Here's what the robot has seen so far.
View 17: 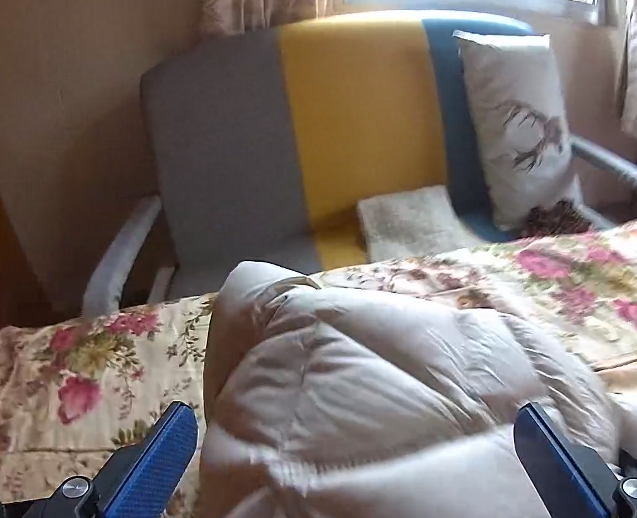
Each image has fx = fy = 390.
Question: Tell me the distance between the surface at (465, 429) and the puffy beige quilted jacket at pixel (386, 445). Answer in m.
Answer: 0.035 metres

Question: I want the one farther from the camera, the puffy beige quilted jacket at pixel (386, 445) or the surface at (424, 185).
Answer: the surface at (424, 185)

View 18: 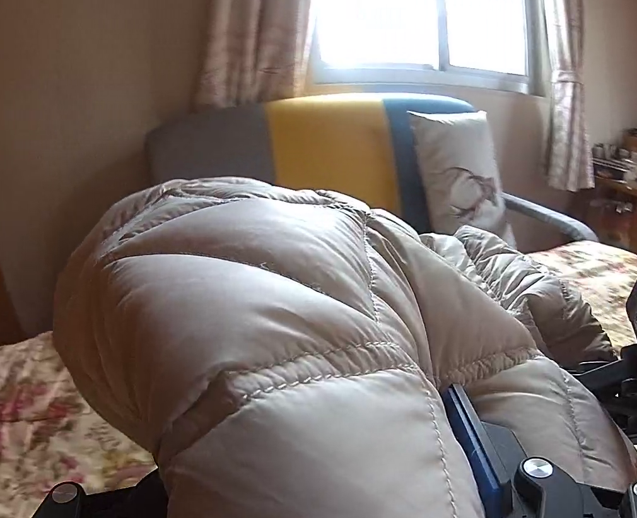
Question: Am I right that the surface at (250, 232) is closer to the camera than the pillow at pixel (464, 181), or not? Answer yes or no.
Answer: yes

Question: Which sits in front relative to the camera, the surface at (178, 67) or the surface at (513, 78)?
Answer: the surface at (178, 67)

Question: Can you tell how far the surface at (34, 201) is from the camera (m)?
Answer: 1.193 metres

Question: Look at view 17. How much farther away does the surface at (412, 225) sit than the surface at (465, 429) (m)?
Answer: 0.774 metres

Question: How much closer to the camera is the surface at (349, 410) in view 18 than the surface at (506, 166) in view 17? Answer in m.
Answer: 0.838 metres

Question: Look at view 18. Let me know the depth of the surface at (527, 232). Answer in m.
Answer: 1.436 metres

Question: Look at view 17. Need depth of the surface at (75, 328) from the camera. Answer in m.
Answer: 0.448 metres

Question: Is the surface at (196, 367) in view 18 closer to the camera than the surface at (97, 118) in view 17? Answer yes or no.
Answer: yes

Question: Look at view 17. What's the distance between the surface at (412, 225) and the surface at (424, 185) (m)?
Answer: 0.149 metres

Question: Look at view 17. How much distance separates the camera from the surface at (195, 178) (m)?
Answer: 0.959 metres

